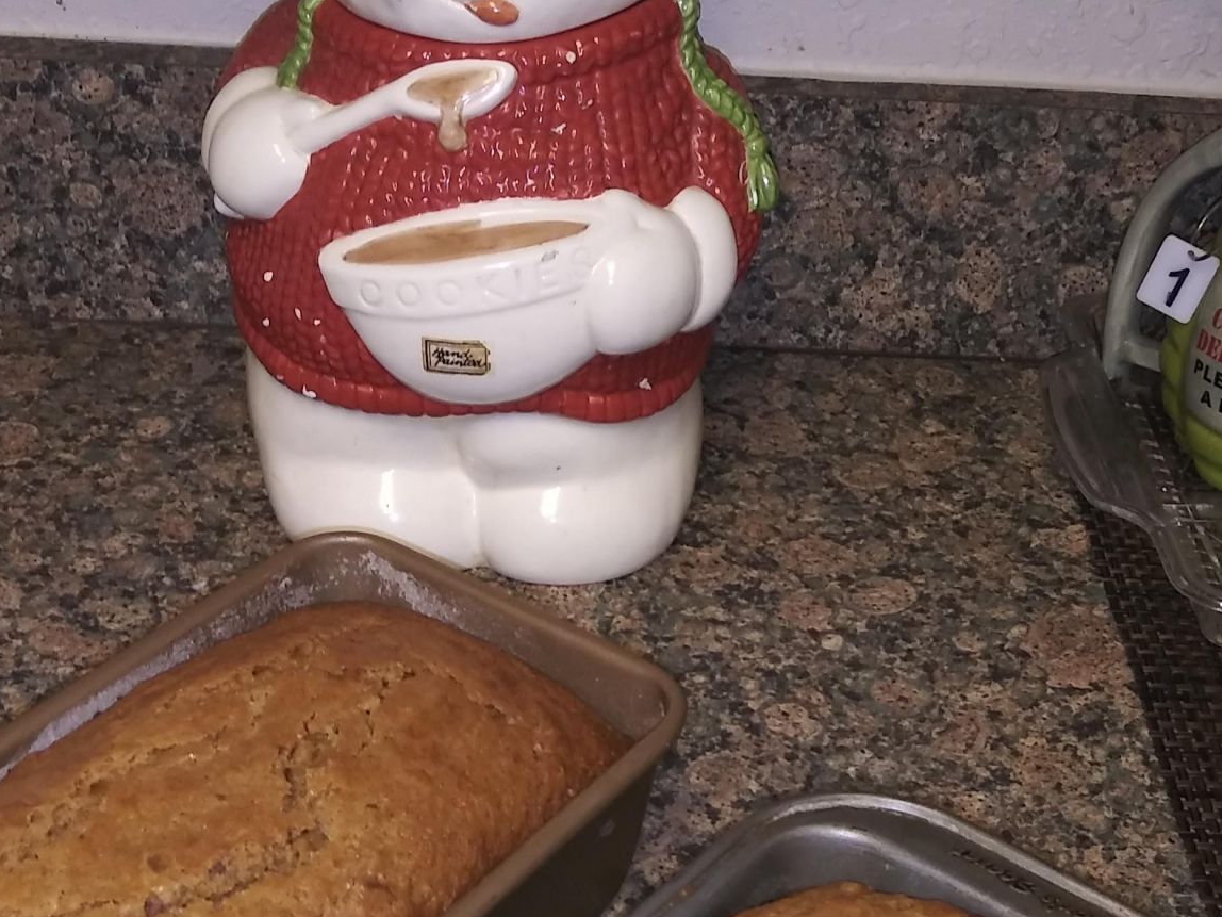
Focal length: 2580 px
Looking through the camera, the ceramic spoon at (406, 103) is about 69.0 centimeters away.
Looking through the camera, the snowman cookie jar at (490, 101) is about 68.6 centimeters away.
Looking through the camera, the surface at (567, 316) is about 70.1 centimeters away.
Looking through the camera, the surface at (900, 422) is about 87.5 centimeters away.
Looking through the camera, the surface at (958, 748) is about 74.6 centimeters away.
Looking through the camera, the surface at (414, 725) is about 63.7 centimeters away.
